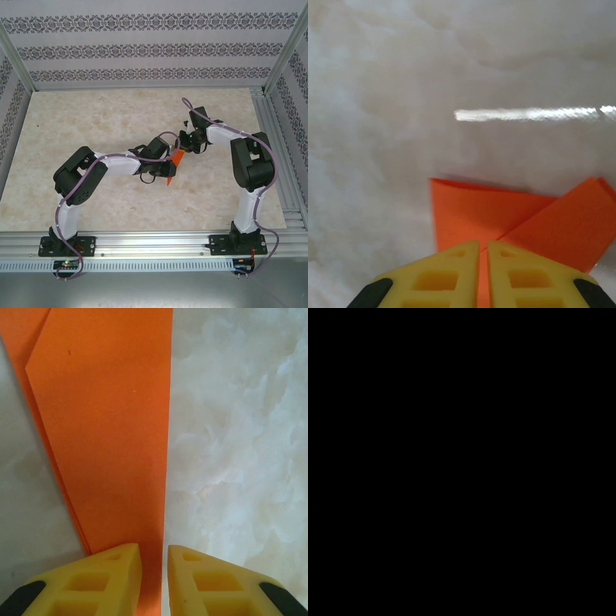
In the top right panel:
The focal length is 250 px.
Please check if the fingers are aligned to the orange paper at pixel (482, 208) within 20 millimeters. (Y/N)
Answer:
Y.
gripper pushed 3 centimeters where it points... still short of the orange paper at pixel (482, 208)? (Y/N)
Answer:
N.
